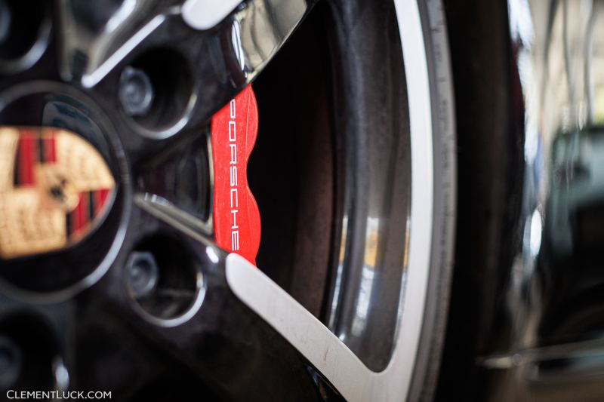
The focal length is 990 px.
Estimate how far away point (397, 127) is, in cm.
51.8
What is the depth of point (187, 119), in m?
0.402
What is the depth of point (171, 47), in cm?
39.1
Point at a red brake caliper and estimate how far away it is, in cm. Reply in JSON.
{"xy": [235, 176], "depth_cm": 45.2}
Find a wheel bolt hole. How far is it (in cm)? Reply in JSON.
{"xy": [157, 91], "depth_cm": 40.5}
